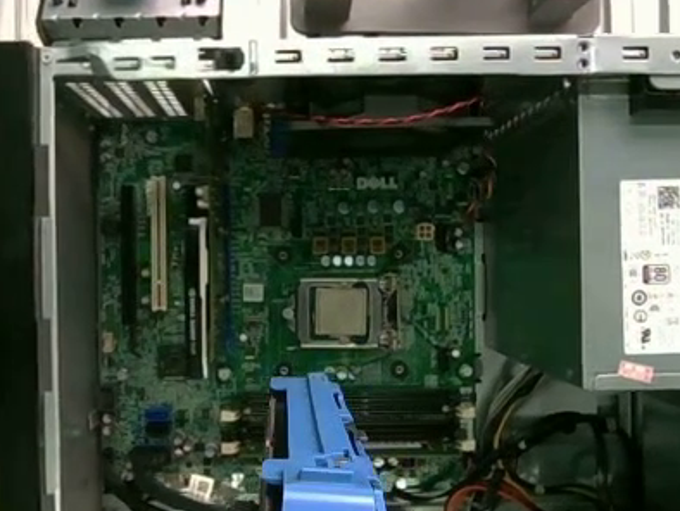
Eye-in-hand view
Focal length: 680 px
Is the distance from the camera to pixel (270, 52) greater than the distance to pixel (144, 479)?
nope
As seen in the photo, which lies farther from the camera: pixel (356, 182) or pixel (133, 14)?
That would be pixel (356, 182).
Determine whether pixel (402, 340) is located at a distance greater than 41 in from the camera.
nope
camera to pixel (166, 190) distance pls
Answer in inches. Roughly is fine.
It's 17 in away.
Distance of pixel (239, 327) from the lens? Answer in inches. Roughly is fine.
Pixel (239, 327) sits about 17 in away.
